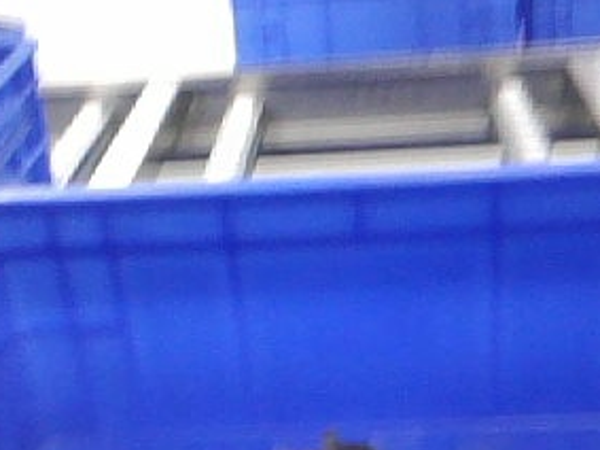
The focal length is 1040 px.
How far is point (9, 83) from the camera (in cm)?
76.9
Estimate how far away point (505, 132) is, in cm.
109.4
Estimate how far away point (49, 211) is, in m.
0.55
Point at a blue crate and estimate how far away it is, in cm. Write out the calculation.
Position in the image: (444, 7)
Edges: (235, 24), (517, 5)
Size in pixels = sqrt((517 - 235)^2 + (24 - 5)^2) = 283 px
Real size: about 41.7 cm
Distance from the camera = focal length * real size / size in pixels = 1040 * 41.7 / 283 = 153.2 cm
